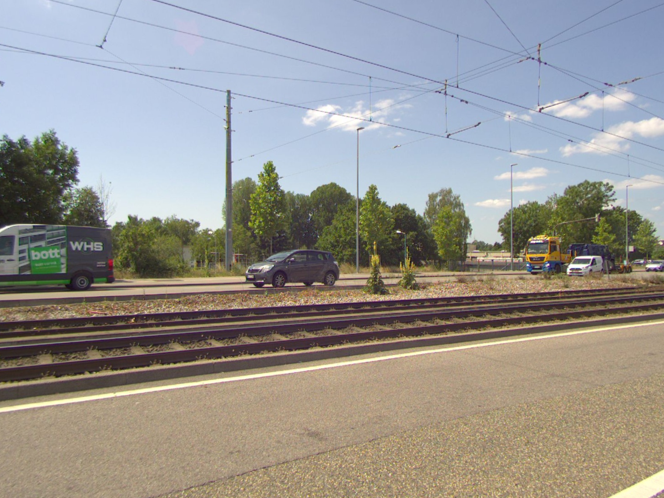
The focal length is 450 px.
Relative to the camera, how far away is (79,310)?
10.5m

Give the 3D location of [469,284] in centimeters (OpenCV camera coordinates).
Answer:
(600, 151, 2030)

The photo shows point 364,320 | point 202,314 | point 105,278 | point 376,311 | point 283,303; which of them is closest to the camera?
point 202,314

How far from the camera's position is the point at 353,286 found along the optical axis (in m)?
17.7

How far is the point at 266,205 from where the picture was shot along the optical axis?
33982 mm

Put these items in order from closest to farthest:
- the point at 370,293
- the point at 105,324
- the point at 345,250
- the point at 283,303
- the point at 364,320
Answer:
1. the point at 105,324
2. the point at 364,320
3. the point at 283,303
4. the point at 370,293
5. the point at 345,250

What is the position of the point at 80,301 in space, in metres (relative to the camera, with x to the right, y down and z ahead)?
(-6.39, 1.28, 10.90)

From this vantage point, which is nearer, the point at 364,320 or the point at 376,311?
the point at 364,320

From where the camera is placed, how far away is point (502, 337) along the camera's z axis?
7.73 m

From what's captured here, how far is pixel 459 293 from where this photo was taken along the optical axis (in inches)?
671

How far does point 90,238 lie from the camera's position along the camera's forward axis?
1759cm

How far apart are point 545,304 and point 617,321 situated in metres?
4.83

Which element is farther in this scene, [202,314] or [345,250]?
[345,250]

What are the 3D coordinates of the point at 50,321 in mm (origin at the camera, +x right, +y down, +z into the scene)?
(-6046, 1503, 9186)

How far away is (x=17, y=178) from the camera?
2145 cm

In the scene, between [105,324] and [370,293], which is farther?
[370,293]

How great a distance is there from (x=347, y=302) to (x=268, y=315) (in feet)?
14.2

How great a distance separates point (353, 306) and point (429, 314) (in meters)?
1.98

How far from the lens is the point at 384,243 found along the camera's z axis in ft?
247

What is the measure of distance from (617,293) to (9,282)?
77.0ft

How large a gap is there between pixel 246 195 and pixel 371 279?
57.1ft

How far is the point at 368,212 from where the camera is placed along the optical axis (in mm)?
43560

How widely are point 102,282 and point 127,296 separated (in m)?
6.98
